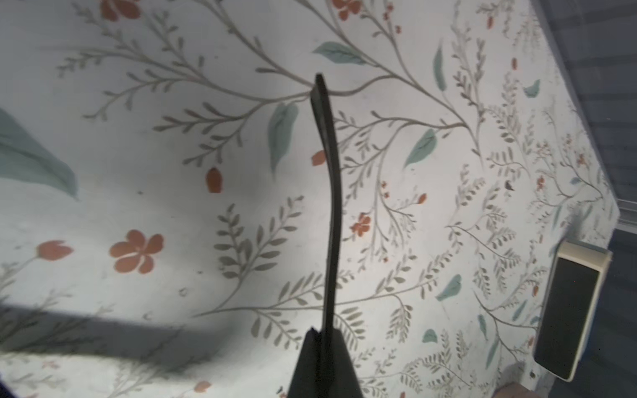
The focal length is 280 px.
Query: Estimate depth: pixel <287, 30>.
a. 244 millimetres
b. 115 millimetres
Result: b. 115 millimetres
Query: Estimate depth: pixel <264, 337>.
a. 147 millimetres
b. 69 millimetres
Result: a. 147 millimetres
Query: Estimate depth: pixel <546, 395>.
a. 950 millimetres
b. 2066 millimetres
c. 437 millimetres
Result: c. 437 millimetres
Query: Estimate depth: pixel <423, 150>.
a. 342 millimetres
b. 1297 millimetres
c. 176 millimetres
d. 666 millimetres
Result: c. 176 millimetres
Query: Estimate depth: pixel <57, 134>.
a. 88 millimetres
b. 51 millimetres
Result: a. 88 millimetres
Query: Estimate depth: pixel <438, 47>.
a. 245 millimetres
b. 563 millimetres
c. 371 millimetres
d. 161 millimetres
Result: d. 161 millimetres
